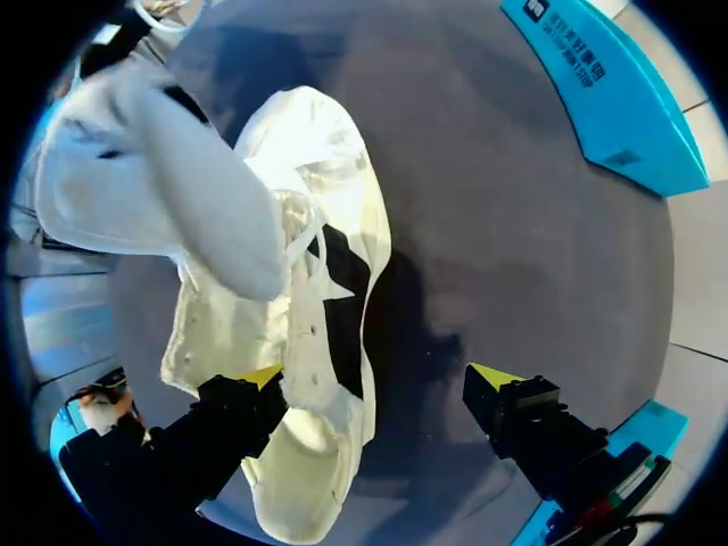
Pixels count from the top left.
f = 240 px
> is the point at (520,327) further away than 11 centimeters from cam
Yes
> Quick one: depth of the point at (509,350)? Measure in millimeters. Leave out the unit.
180
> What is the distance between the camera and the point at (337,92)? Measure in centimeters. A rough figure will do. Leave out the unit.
17
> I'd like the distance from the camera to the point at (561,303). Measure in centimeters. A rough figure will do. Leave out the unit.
18
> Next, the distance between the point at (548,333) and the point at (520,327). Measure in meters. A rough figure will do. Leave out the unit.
0.04
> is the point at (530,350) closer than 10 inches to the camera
Yes
